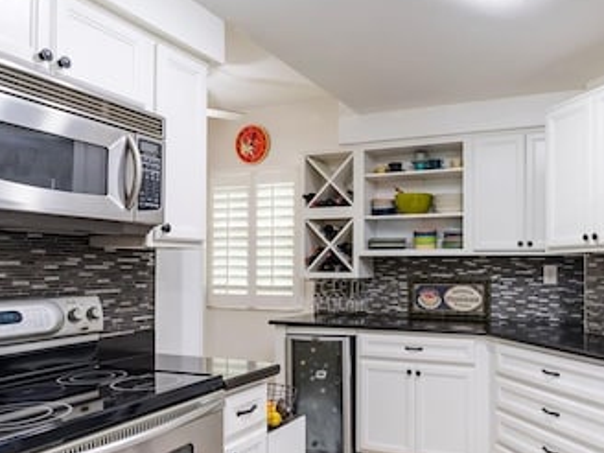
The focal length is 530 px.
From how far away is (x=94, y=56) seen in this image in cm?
196

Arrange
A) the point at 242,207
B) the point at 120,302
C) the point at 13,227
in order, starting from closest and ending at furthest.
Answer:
1. the point at 13,227
2. the point at 120,302
3. the point at 242,207

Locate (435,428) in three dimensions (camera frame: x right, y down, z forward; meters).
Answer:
(0.82, 1.23, 3.09)

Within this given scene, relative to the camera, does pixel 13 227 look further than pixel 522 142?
No

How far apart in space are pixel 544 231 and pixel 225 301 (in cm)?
269

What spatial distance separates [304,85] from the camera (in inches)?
156

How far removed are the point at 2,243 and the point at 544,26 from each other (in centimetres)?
238

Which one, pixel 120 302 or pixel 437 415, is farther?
pixel 437 415

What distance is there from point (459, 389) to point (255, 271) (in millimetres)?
2075

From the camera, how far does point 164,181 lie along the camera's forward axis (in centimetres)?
213

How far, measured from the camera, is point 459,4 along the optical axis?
2251mm

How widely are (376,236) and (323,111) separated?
1.12 meters

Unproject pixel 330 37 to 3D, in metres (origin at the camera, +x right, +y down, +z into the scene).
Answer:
(0.15, -0.91, 2.64)

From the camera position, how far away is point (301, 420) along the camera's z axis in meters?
2.29

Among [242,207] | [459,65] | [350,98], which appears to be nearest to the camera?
[459,65]

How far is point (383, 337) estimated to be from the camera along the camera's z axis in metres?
3.30

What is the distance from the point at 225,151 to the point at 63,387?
3.23 meters

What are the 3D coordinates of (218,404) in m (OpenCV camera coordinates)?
(-0.27, 0.60, 1.80)

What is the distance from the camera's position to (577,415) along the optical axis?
2245 mm

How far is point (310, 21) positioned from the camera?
97.5 inches

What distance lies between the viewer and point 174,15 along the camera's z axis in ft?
7.37

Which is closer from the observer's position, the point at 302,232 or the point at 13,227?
the point at 13,227

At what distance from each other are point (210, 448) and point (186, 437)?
0.13 meters
